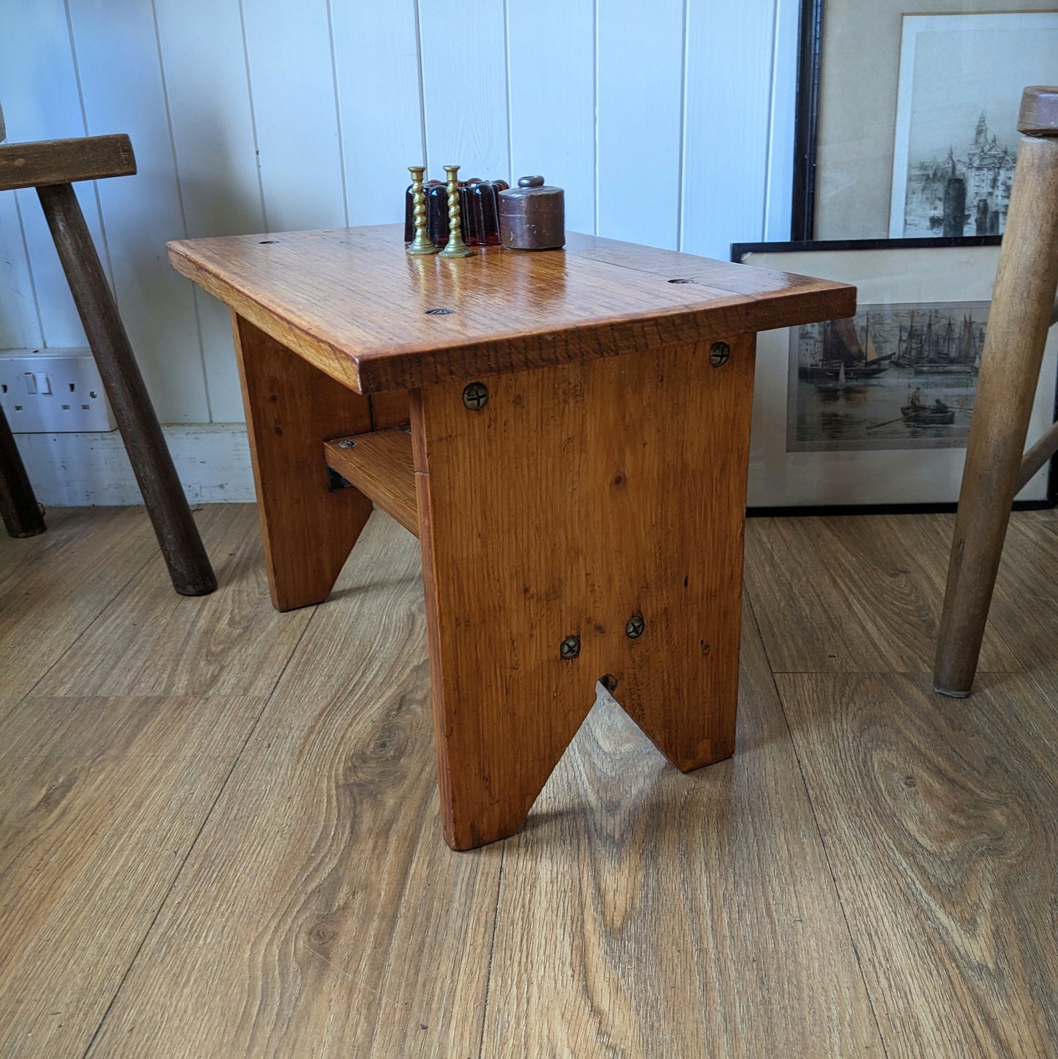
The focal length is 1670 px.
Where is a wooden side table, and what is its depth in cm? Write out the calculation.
Position in the image: (519, 474)
Opposite edges: (323, 231), (731, 750)
Apparent size = √((731 - 323)² + (750 - 231)²) = 660 px
Real size ≈ 42.9 cm
Distance from the camera = focal length · real size / apparent size = 1670 · 42.9 / 660 = 108.5 cm
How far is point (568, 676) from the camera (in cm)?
110.2
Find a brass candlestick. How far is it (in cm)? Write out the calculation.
Position in the image: (455, 218)
Opposite edges: (451, 165), (457, 256)
Apparent size = √((457 - 451)² + (256 - 165)²) = 91 px
Real size ≈ 6.9 cm
Distance from the camera = focal length · real size / apparent size = 1670 · 6.9 / 91 = 126.6 cm
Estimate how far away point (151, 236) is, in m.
1.624
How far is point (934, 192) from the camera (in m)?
1.535
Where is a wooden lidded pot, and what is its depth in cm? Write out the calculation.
Position in the image: (533, 216)
Opposite edges: (529, 177), (534, 249)
Apparent size = √((534 - 529)² + (249 - 177)²) = 72 px
Real size ≈ 5.5 cm
Distance from the camera = focal length · real size / apparent size = 1670 · 5.5 / 72 = 127.6 cm
